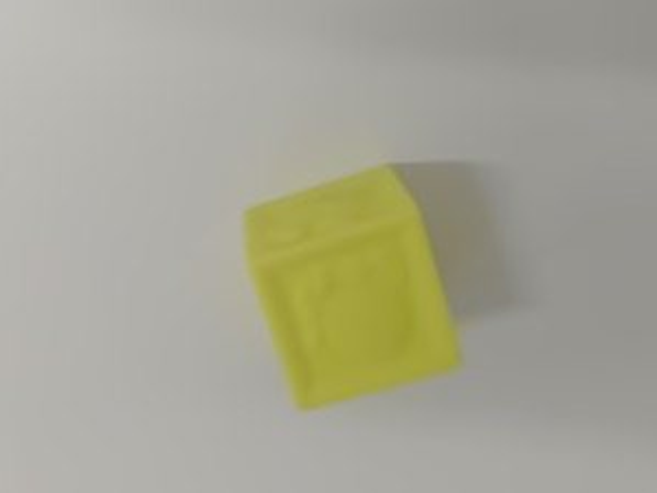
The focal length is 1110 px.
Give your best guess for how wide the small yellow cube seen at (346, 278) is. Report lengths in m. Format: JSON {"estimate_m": 0.054}
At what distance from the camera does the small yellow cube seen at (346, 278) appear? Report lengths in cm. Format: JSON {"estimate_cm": 34.0}
